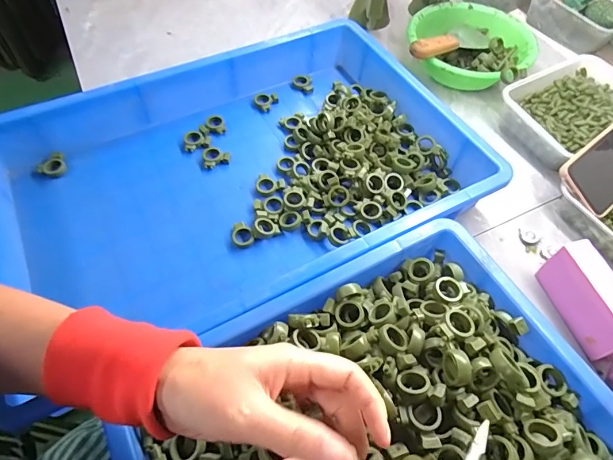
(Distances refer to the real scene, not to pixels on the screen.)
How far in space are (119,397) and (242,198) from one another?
1.018ft

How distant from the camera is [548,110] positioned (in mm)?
615

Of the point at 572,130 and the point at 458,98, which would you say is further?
the point at 458,98

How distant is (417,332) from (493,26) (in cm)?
61.1

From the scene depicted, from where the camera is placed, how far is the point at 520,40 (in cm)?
66.6

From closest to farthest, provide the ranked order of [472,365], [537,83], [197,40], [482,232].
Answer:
[472,365] < [482,232] < [537,83] < [197,40]

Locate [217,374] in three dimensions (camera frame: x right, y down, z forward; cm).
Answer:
(-5.4, 8.7, 25.5)

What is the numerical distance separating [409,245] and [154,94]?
405mm

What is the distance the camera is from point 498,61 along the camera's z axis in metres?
0.67

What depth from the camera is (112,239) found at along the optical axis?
0.51 meters

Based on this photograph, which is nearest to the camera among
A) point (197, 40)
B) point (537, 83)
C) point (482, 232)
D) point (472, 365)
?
point (472, 365)

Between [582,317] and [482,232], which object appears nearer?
[582,317]

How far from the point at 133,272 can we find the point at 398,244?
302mm

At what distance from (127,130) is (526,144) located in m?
0.58

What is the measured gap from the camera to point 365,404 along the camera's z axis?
0.875 ft

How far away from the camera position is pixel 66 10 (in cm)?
78.9

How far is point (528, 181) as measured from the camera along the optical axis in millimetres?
581

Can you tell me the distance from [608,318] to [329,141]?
1.201 feet

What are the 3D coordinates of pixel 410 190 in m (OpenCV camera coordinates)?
(0.134, -0.052, 0.532)

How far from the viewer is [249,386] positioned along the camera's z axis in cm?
25.0

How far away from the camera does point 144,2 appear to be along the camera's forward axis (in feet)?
2.62

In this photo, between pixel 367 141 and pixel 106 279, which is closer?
pixel 106 279

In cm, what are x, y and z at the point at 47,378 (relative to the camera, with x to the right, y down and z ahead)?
(-17.3, 9.9, 28.1)
